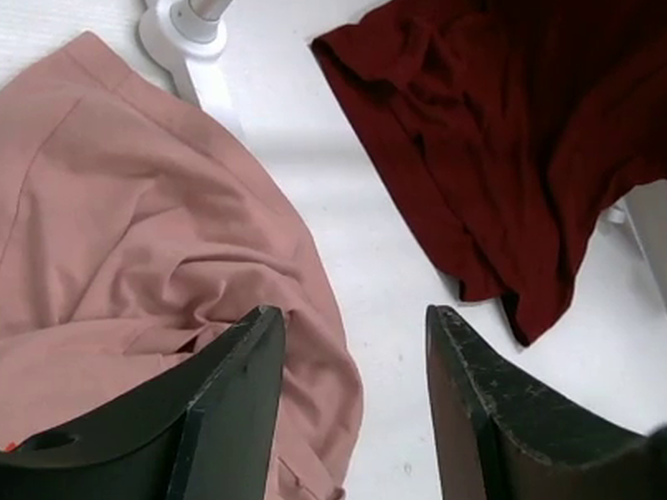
From the look of it, the surface at 553,180 is 67.4 centimetres from the camera.
The z-distance from the camera to the surface at 560,157 is 68.1 centimetres.
In the depth comparison of the surface at 264,230 and the surface at 482,471, the closer one is the surface at 482,471.
From the viewpoint of this photo, the surface at 565,301 is 62.8 centimetres away.
